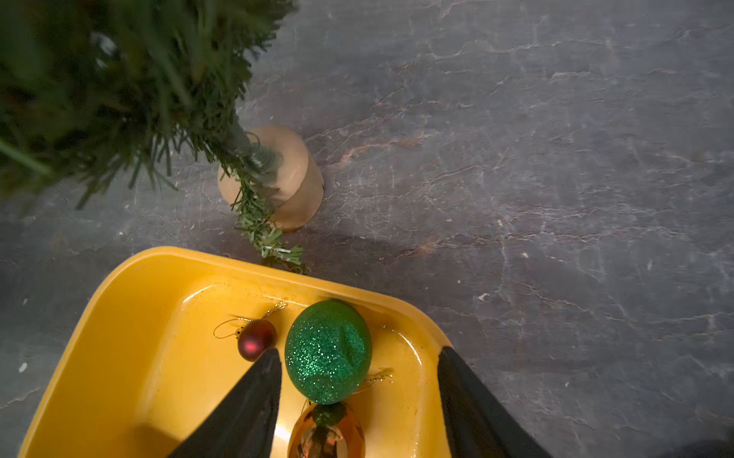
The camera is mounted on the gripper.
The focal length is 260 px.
Seen from the camera, of the green ornament at (327, 352) and the point at (153, 92) the further one is the green ornament at (327, 352).
In terms of distance to the camera, between the copper ball at (325, 434) and the point at (412, 292) the larger belongs to the point at (412, 292).
Seen from the camera, of the point at (502, 120) and the point at (635, 445) the further one is the point at (502, 120).
From where the picture was taken, the point at (312, 119) is about 27.7 cm away.
From the viewpoint of this photo, the point at (273, 309) is 21.6 cm away.
The point at (391, 16) appears at a camera distance of 30.8 cm.
Measured point to point, the copper ball at (325, 434) and the green ornament at (327, 352) are 4.6 cm apart.
